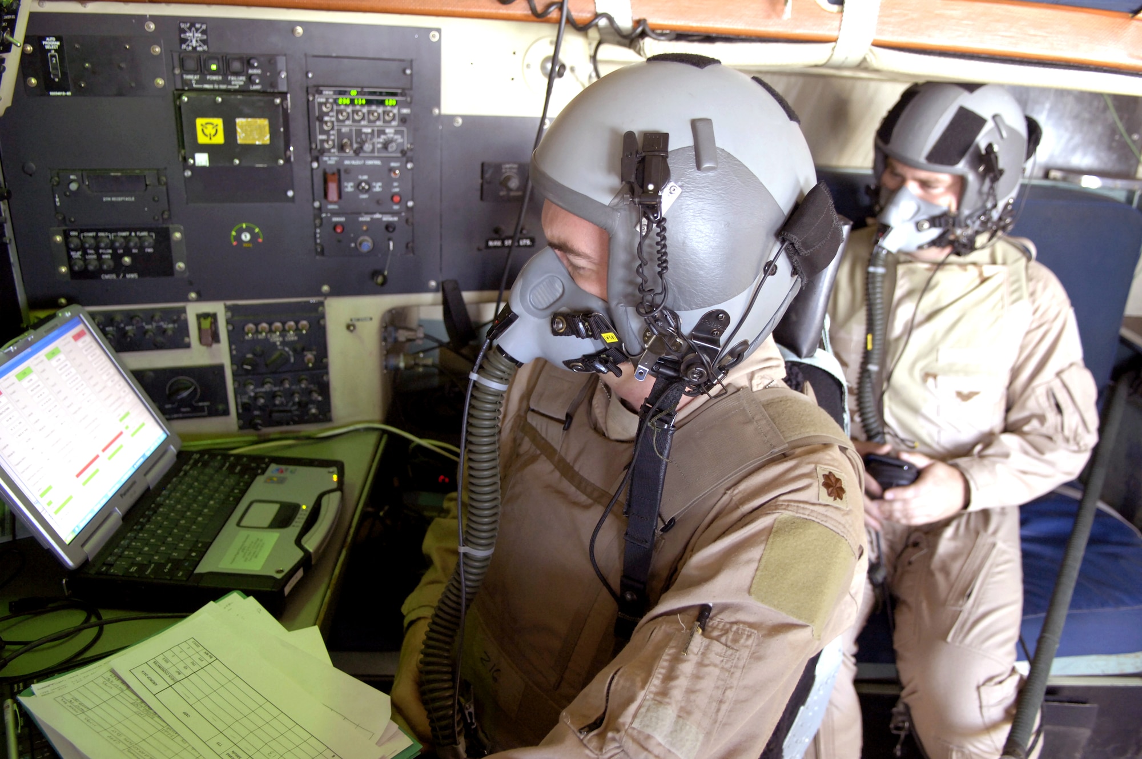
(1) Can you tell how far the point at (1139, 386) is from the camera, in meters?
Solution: 1.873 m
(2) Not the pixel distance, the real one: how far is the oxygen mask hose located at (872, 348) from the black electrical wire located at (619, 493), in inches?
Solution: 33.8 in
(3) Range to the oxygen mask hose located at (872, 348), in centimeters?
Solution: 162.8 cm
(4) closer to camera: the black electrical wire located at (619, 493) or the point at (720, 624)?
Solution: the point at (720, 624)
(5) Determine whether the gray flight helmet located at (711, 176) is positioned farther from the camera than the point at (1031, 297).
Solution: nope
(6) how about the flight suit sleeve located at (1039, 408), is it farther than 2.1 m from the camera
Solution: nope
